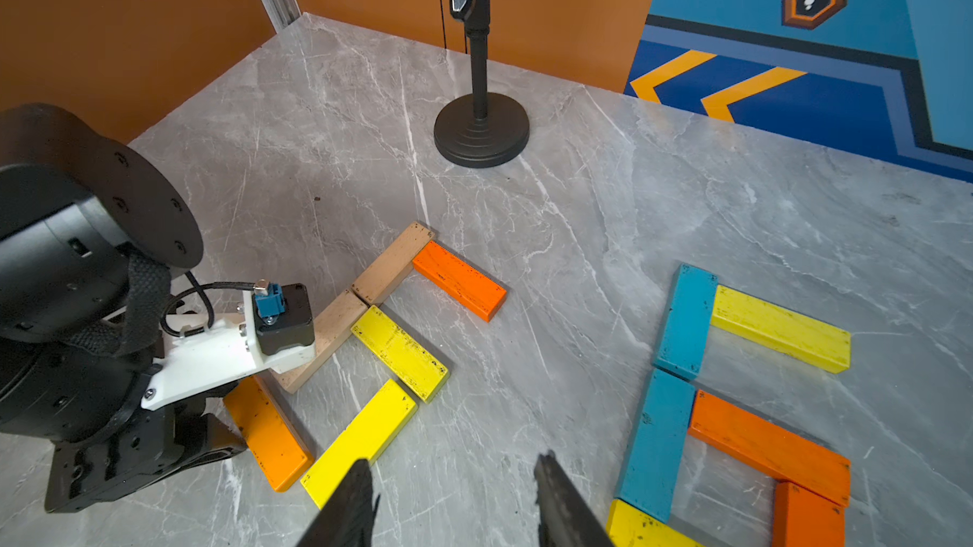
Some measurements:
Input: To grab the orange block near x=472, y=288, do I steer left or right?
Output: The side of the gripper that the orange block near x=472, y=288 is on is the right.
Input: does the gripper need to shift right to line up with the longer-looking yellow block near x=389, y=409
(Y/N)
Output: N.
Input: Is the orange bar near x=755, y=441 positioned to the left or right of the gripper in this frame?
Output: Relative to my fingers, the orange bar near x=755, y=441 is on my right.
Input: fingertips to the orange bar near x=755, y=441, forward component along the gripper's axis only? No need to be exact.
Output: To be level with the orange bar near x=755, y=441, the gripper must still advance 11 cm.
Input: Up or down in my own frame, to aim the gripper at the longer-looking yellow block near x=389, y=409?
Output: To aim directly at the longer-looking yellow block near x=389, y=409, the end effector must shift, in its own frame, down.
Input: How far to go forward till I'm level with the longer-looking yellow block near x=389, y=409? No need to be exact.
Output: The forward offset of the longer-looking yellow block near x=389, y=409 from the gripper's fingertips along the approach axis is 14 cm.
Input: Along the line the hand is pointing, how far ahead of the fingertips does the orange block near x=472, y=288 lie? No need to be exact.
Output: Counting only the direction the gripper points, the orange block near x=472, y=288 is ahead of the jaw tips by 22 cm.
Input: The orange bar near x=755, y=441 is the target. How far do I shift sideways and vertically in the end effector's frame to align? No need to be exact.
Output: The in-plane displacement from the gripper axis to the orange bar near x=755, y=441 amounts to 20 cm to the right and 12 cm down.
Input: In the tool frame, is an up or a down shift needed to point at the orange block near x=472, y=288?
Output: In the gripper frame, pointing straight at the orange block near x=472, y=288 requires the gripper to move down.
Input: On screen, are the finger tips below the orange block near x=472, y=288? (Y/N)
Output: Y.
